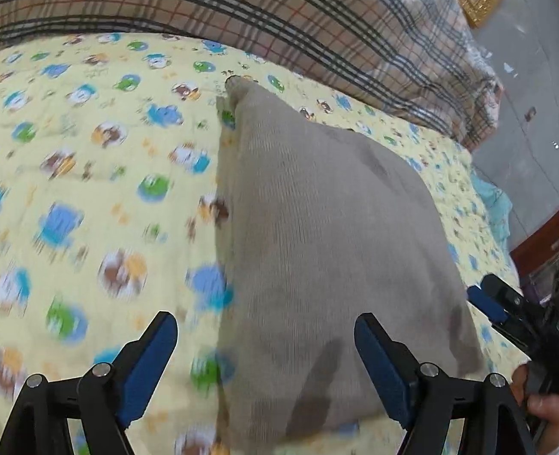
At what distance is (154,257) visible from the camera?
0.147 meters

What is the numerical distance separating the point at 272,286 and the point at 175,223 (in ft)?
0.261

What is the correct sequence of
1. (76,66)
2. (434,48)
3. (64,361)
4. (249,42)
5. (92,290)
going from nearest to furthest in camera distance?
(64,361) < (92,290) < (76,66) < (249,42) < (434,48)

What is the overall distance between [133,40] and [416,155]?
0.480 m

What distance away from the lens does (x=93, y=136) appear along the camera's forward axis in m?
0.167

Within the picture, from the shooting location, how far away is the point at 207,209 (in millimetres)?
185

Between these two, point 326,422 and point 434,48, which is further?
point 434,48

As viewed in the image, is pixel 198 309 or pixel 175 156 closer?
pixel 198 309

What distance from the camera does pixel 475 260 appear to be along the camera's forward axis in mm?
377

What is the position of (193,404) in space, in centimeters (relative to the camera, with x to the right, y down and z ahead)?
(-4.5, 9.3, 11.2)

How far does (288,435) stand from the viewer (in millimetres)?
105

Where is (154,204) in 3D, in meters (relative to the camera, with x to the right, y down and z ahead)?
(-0.084, -0.017, 0.165)

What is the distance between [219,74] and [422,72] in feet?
1.365

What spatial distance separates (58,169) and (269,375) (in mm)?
191

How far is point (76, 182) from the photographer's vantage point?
5.51 inches

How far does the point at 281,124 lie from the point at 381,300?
0.145m

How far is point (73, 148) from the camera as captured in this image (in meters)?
0.151

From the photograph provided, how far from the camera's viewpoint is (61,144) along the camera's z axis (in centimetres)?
14.8

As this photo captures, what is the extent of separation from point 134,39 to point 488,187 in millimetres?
1547

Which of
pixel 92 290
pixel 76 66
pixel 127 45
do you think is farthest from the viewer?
pixel 127 45

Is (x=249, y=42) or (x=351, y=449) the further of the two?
(x=249, y=42)

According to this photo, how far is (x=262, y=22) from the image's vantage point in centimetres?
29.2

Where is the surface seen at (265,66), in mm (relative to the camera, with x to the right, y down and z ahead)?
(-17, -221, 316)
